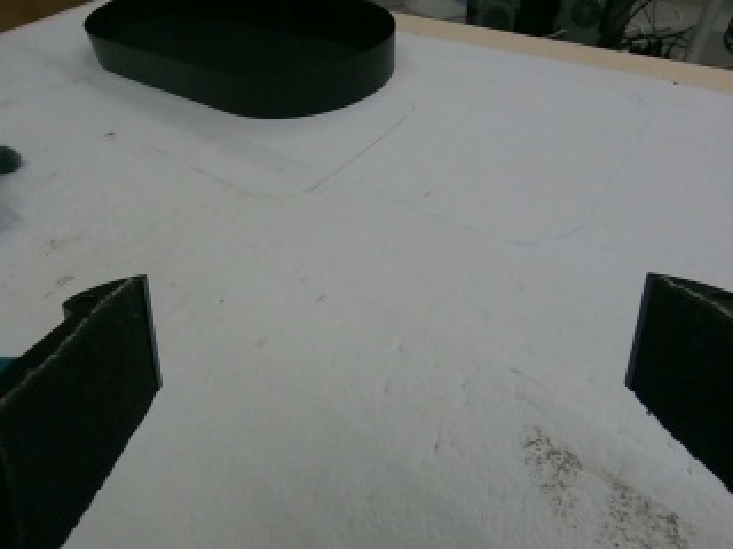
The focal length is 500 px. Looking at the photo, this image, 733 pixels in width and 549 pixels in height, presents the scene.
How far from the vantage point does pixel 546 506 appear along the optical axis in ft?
0.499

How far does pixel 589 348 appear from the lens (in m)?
0.192

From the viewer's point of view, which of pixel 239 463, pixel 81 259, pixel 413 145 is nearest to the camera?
pixel 239 463

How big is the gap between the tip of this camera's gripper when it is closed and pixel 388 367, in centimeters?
8.3

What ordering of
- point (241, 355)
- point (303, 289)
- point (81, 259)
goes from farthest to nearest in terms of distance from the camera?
point (81, 259)
point (303, 289)
point (241, 355)

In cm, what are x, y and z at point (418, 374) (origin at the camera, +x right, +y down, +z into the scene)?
(1.9, 3.7, 18.7)

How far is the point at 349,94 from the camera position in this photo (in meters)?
0.337

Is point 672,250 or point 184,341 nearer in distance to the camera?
point 184,341

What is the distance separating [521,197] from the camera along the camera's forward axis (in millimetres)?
260

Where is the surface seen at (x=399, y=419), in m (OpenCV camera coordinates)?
(0.011, 0.051, 0.174)

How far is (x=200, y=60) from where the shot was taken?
0.416m

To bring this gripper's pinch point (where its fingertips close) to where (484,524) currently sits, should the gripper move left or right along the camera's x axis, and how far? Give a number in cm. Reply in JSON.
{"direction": "right", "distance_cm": 3.2}

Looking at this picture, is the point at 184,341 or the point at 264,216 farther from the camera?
the point at 264,216

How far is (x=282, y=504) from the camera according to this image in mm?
155

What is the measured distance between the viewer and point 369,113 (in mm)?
334

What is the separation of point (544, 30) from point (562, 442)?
154.5 centimetres

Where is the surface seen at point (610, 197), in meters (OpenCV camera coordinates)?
(0.122, -0.039, 0.256)

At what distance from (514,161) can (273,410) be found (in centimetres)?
19.3

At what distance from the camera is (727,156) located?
27.7 cm

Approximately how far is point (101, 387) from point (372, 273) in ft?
0.533

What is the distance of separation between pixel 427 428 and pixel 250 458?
0.199 feet

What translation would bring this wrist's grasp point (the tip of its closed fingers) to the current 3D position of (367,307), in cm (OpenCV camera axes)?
(-0.2, 0.8, 9.9)

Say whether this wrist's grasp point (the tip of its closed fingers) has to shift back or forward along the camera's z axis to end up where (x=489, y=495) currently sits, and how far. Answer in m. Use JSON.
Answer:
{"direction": "forward", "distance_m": 0.042}

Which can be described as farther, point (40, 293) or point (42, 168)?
point (42, 168)

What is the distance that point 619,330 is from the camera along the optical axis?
0.198m

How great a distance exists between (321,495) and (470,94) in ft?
0.927
